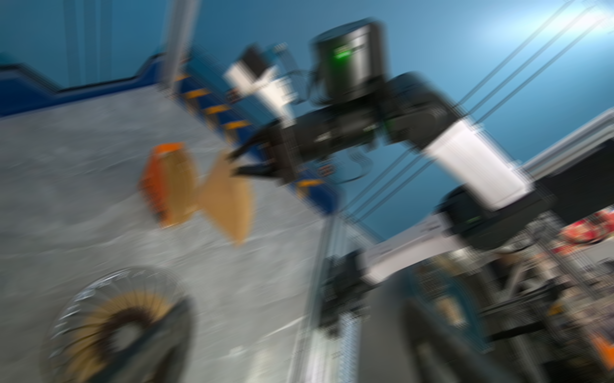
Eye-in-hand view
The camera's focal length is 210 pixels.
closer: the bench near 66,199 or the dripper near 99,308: dripper
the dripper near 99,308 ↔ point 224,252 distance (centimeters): 26.2
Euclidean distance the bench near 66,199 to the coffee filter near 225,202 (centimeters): 32.4
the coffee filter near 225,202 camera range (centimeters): 29.6
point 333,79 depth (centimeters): 22.9
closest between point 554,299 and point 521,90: point 521,90
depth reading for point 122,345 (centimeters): 25.5
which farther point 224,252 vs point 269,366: point 224,252
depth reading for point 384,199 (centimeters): 76.0
